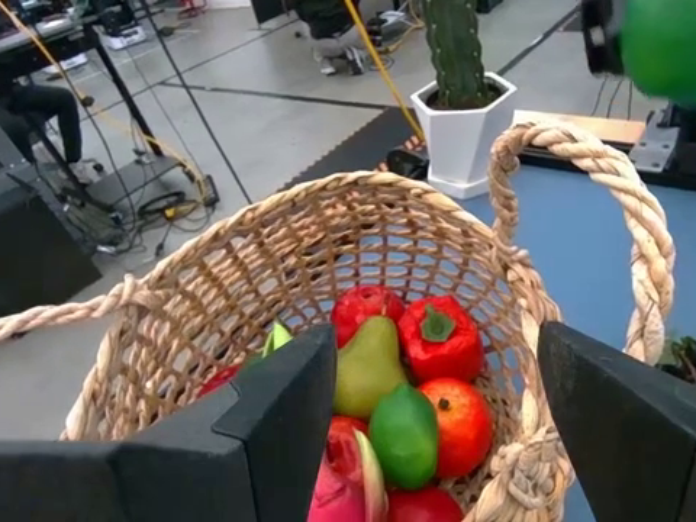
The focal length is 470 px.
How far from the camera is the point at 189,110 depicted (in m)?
4.04

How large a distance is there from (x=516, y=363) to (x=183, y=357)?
0.28 metres

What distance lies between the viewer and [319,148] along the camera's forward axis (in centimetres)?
294.9

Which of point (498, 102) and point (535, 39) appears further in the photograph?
point (535, 39)

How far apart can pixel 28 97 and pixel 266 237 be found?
272.5 centimetres

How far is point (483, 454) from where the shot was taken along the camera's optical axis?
355mm

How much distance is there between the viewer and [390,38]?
4307 millimetres

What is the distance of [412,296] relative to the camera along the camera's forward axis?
0.46 meters

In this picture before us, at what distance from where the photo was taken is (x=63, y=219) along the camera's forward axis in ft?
7.60

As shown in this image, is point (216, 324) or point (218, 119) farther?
point (218, 119)

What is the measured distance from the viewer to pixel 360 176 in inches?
12.69

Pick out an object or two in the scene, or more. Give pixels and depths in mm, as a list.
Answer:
- lime [405, 435]: 313 mm

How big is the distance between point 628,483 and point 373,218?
1.056 feet

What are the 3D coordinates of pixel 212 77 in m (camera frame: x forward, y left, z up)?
(4.702, 1.304, 1.781)

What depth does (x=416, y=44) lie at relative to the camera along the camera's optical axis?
13.358 ft

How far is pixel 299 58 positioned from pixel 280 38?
87.7 cm

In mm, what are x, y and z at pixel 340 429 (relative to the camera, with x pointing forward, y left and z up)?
(330, 5, -119)

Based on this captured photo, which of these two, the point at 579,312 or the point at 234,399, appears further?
the point at 579,312
